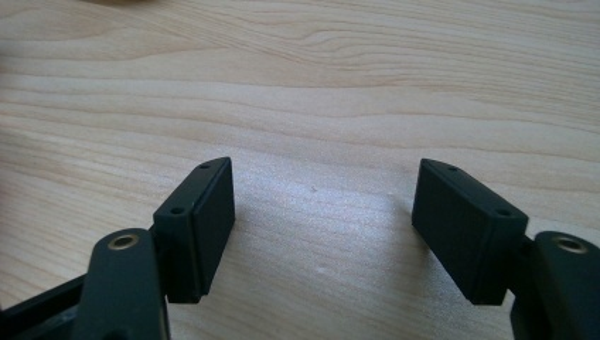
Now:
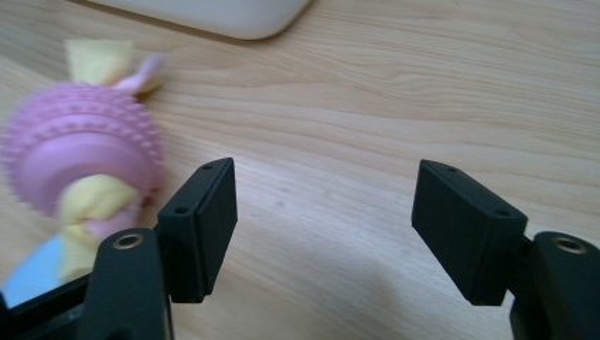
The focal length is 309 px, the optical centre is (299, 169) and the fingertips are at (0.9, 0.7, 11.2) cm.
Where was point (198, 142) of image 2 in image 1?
[45, 140]
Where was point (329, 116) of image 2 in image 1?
[225, 92]
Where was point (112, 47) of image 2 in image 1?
out of view
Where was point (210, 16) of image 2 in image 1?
out of view
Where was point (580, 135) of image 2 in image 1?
[521, 93]
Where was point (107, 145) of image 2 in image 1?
out of view
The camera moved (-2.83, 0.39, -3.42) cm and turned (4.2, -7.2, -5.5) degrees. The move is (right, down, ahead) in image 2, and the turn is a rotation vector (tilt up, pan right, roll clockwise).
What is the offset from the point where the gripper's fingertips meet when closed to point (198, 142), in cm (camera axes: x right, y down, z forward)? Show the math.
Match in image 1: (45, 140)
Lens distortion: small
Without the rotation = (45, 140) rotated by (-4.2, 7.2, 5.5) degrees = (108, 144)
Shift in x = 108 - 198 = -90 px
Pixels from centre = 108 - 299 = -191 px
Depth = (focal length · move right - pixels from centre · move ahead) / shift = (309 · (-2.83) - (-191) · (-3.42)) / (-90) = (-874.47 - 653.22) / (-90) = -1527.69 / (-90) = 17.0 cm
Right of the camera = (x - centre x) · depth / focal length = (198 - 299) · 17.0 / 309 = -5.6 cm
Down from the camera = (y - centre y) · depth / focal length = (142 - 169) · 17.0 / 309 = -1.5 cm
From the fingertips = (right, down, depth) - fingertips = (-5.6, -1.5, 17.0) - (0.9, 0.7, 11.2) = (-6.5, -2.2, 5.8) cm
Would closing now pinch that exact spot? no
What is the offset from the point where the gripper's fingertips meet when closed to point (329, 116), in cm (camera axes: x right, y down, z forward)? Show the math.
Match in image 1: (225, 92)
Lens distortion: small
Without the rotation = (225, 92) rotated by (-4.2, 7.2, 5.5) degrees = (272, 112)
Shift in x = 272 - 329 = -57 px
Pixels from centre = 272 - 299 = -27 px
Depth = (focal length · move right - pixels from centre · move ahead) / shift = (309 · (-2.83) - (-27) · (-3.42)) / (-57) = (-874.47 - 92.34) / (-57) = -966.81 / (-57) = 17.0 cm
Right of the camera = (x - centre x) · depth / focal length = (329 - 299) · 17.0 / 309 = 1.7 cm
Down from the camera = (y - centre y) · depth / focal length = (116 - 169) · 17.0 / 309 = -2.9 cm
From the fingertips = (right, down, depth) - fingertips = (1.7, -2.9, 17.0) - (0.9, 0.7, 11.2) = (0.8, -3.6, 5.8) cm
Would closing now pinch that exact spot? no
